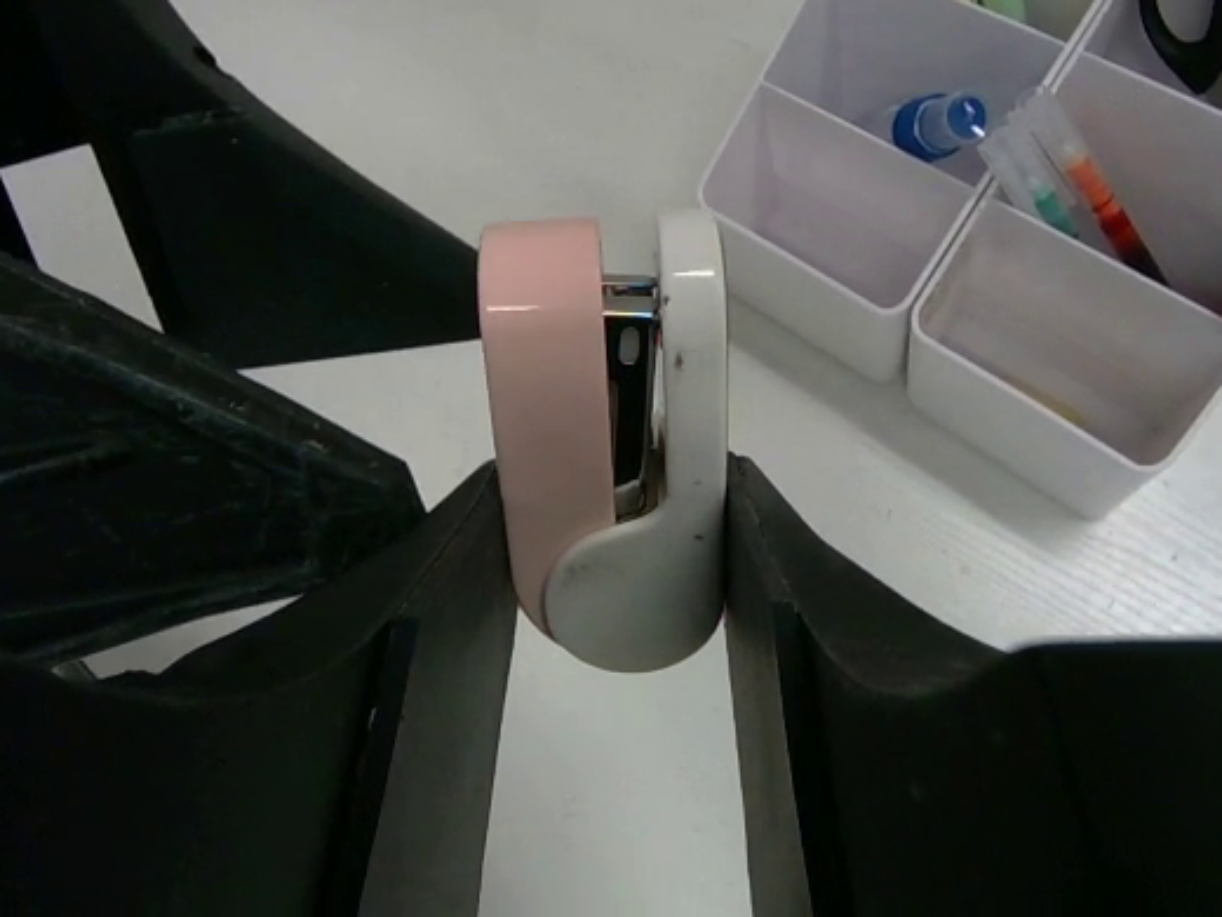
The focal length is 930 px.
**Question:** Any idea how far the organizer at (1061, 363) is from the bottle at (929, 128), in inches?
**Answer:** roughly 4.5 in

